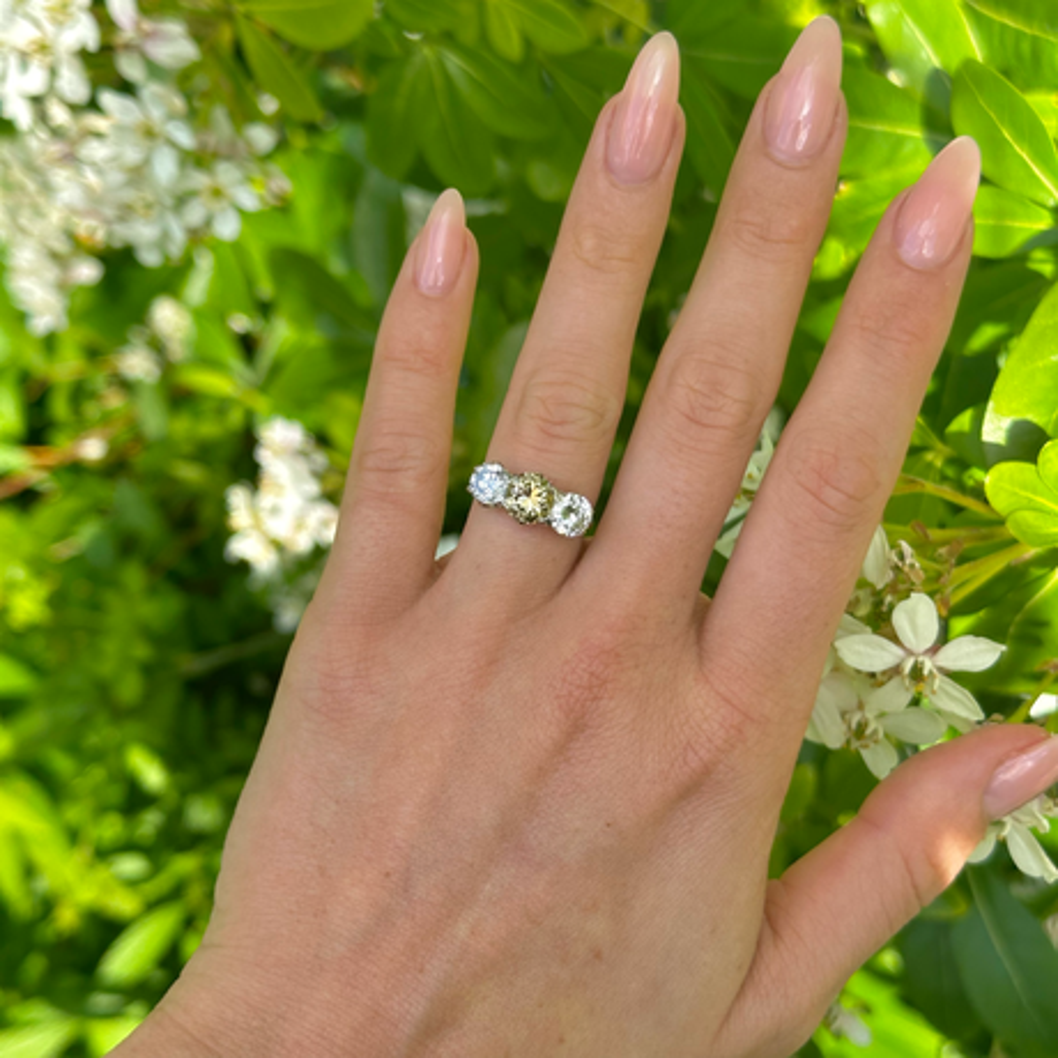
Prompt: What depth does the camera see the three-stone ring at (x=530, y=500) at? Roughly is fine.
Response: Around 21cm.

